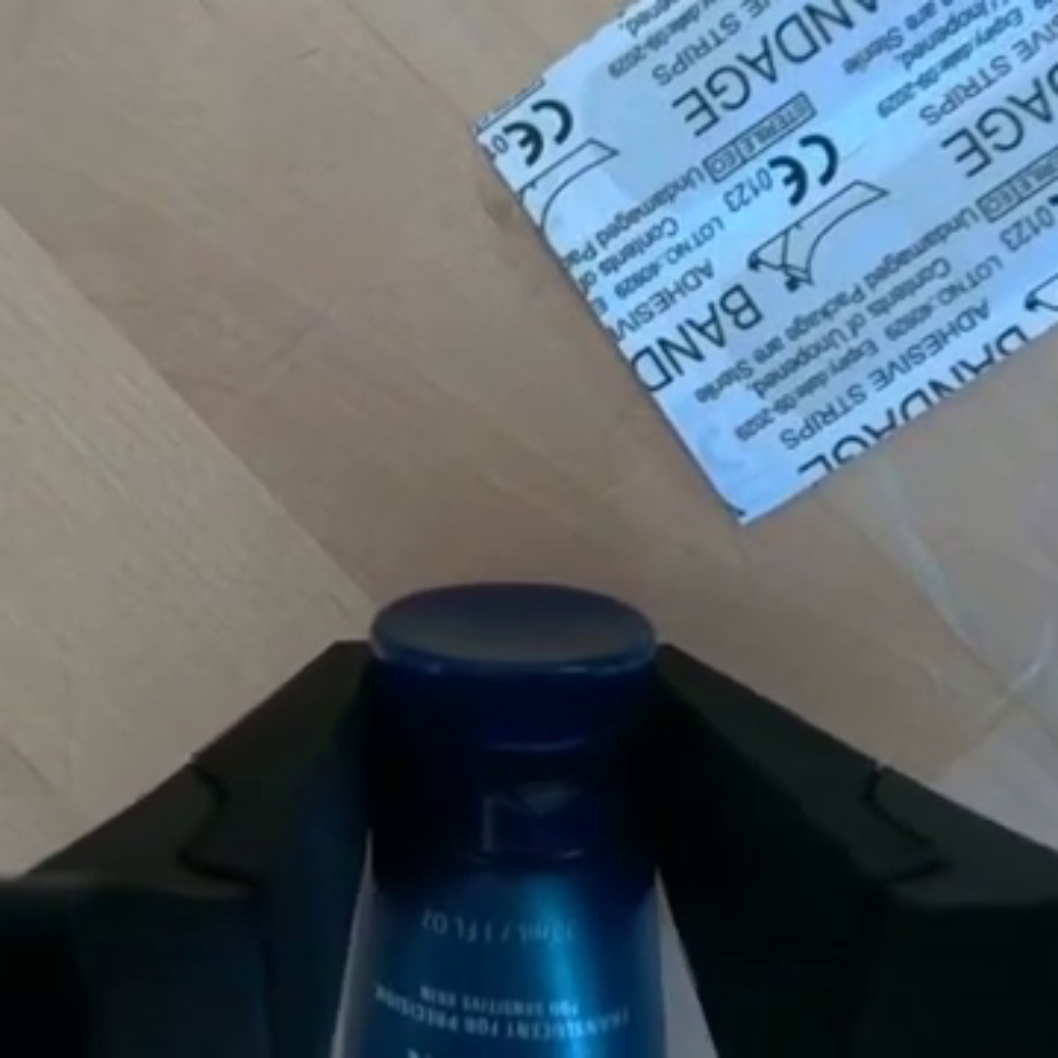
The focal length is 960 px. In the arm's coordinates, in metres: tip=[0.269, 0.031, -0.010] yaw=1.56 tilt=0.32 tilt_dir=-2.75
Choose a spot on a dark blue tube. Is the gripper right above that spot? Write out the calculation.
Dark blue tube: pixel (512, 771)
Spot straight below the gripper: (513, 687)
Error right in the image: about 0.000 m
Error up in the image: about -0.003 m
Image right, in the arm's axes = (cos(yaw), sin(yaw)) = (cos(1.56), sin(1.56)) = (0.011, 1.000)
Image up, in the arm's axes = (-sin(yaw), cos(yaw)) = (-1.000, 0.011)
Move = error right * image right + error up * image up = 0.000 * (0.011, 1.000) + (-0.003) * (-1.000, 0.011) = (0.003, 0.000) m
New position = tip + move = (0.269, 0.031) + (0.003, 0.000) = (0.272, 0.031) m
Length of the move = sqrt(0.003^2 + 0.000^2) = 0.003 m
Lined up (within 0.02 m)? 0.003 < 0.02, so yes
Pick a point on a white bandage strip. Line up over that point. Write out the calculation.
White bandage strip: pixel (868, 204)
Spot straight below the gripper: (513, 687)
Error right in the image: about 0.038 m
Error up in the image: about 0.054 m
Image right, in the arm's axes = (cos(yaw), sin(yaw)) = (cos(1.56), sin(1.56)) = (0.011, 1.000)
Image up, in the arm's axes = (-sin(yaw), cos(yaw)) = (-1.000, 0.011)
Move = error right * image right + error up * image up = 0.038 * (0.011, 1.000) + 0.054 * (-1.000, 0.011) = (-0.054, 0.039) m
New position = tip + move = (0.269, 0.031) + (-0.054, 0.039) = (0.215, 0.070) m
Length of the move = sqrt((-0.054)^2 + 0.039^2) = 0.067 m
Lined up before moving (within 0.02 m)? 0.067 >= 0.02, so no
